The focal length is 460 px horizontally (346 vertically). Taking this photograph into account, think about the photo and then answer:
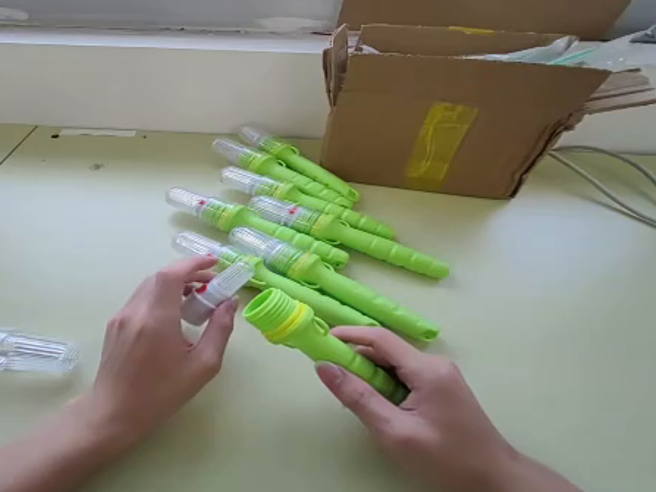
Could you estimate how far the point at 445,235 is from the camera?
1.822 feet

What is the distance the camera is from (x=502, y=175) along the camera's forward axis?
49.8 centimetres

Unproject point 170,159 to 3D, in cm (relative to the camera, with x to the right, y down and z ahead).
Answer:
(-19.1, -13.7, 52.4)

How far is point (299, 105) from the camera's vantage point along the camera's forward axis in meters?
0.55

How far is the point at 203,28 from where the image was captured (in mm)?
475

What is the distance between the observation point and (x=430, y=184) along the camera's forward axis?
1.657 feet

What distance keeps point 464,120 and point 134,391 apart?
394 millimetres

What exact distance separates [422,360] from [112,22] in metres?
0.55

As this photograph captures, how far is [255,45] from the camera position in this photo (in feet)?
1.62

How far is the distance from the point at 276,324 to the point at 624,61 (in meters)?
0.44

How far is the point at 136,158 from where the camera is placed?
0.51 meters

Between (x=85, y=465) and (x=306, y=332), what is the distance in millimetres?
151

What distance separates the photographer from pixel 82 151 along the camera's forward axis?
19.64 inches

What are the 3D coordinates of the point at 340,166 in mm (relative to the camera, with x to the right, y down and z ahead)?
(13, -112, 487)

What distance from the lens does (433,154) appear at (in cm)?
47.1

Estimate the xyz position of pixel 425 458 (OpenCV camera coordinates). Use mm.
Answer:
(45, 140, 282)
